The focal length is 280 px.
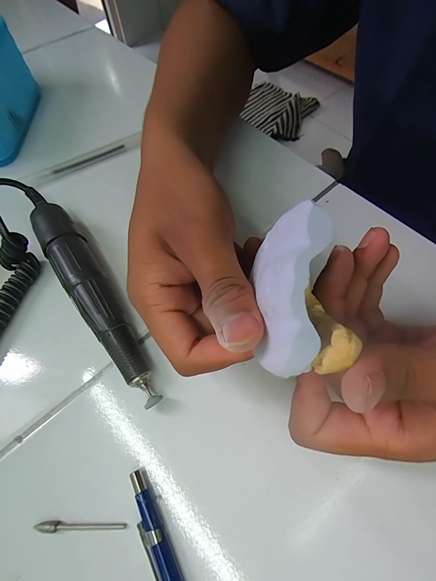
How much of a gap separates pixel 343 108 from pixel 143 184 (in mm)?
1870

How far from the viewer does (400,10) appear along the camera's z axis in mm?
199

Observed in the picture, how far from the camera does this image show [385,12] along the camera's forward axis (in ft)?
0.661

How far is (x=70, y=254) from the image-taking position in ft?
0.611

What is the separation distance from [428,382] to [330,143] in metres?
1.748

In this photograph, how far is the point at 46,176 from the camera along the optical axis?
0.248 meters

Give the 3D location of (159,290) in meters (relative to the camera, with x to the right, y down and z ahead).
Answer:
(-0.027, 0.000, 0.132)

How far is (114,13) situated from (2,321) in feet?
7.795

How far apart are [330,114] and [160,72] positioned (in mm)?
1683

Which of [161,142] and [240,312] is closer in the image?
[240,312]

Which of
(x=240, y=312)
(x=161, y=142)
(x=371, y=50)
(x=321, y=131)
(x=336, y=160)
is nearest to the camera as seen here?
(x=240, y=312)

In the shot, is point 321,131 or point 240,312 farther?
point 321,131

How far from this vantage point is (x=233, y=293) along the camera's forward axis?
12.1 cm

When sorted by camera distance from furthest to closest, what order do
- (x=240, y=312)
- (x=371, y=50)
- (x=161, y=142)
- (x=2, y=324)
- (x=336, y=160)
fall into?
(x=336, y=160) → (x=371, y=50) → (x=2, y=324) → (x=161, y=142) → (x=240, y=312)

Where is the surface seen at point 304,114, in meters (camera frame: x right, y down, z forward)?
(0.456, -0.929, 1.488)

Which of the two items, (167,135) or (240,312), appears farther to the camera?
(167,135)

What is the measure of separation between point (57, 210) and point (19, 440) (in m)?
0.152

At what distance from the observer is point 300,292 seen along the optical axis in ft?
0.325

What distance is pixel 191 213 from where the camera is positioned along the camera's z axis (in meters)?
0.129

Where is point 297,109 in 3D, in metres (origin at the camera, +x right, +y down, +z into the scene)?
(0.419, -0.950, 1.480)

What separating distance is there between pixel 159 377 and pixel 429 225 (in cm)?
30.0

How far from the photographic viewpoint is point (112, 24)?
1.764 m

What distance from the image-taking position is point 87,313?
173mm
